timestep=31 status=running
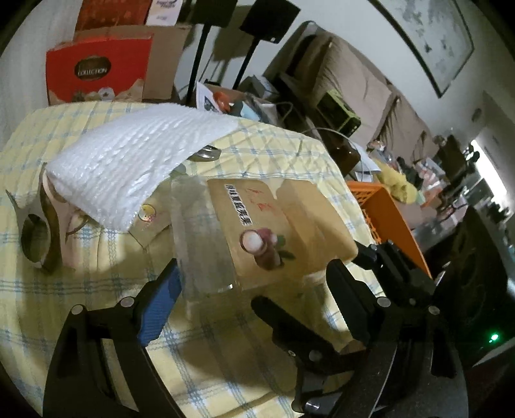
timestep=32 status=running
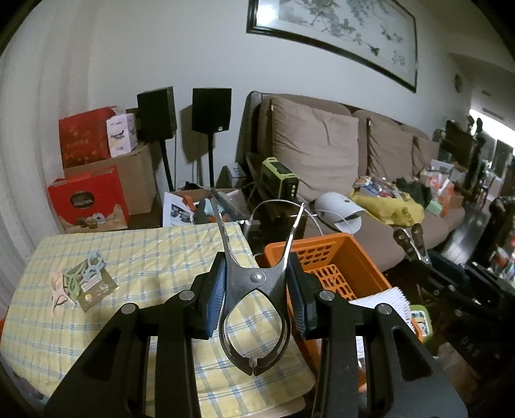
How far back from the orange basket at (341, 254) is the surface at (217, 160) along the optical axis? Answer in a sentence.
I'd say 68.2 cm.
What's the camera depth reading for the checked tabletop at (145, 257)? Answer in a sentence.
The checked tabletop at (145, 257) sits about 33.3 cm away.
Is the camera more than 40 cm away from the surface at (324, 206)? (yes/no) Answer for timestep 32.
Yes.
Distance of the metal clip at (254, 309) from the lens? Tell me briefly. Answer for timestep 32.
Estimated at 26.4 cm.
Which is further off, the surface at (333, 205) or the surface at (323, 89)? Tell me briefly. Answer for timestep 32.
The surface at (323, 89), by depth.
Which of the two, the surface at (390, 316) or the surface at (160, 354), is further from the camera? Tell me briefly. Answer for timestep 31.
The surface at (160, 354), I'd say.
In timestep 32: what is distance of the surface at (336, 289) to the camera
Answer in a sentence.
The depth is 41.2 cm.
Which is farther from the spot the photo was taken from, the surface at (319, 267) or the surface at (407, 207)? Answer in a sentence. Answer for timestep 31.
It would be the surface at (407, 207).
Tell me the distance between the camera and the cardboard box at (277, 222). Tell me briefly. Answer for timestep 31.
Somewhere near 12.4 cm.
